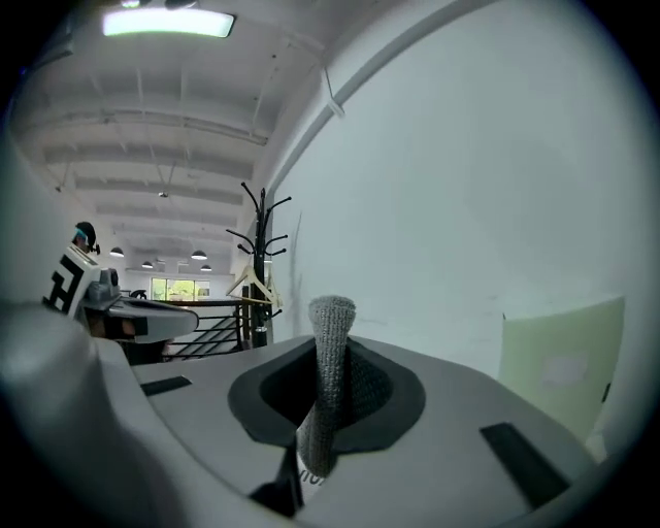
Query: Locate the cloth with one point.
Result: [328, 397]
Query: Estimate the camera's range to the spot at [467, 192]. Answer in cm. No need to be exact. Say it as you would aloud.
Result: Twenty-seven centimetres.
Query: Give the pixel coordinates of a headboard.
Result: Not found.
